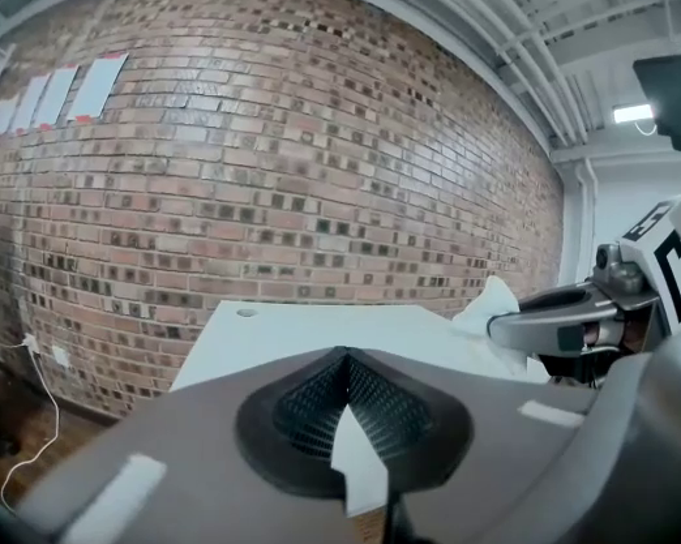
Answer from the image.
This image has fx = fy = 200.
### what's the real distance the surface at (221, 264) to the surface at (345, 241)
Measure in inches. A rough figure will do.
Around 17 in, point to point.

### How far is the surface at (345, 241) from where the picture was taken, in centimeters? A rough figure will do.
Roughly 71 cm.

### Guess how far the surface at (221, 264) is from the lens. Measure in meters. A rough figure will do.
About 0.58 m from the camera.

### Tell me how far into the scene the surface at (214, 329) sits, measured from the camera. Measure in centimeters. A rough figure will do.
Estimated at 41 cm.

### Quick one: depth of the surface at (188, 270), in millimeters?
Somewhere near 543 mm.

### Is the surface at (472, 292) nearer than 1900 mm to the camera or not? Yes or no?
yes

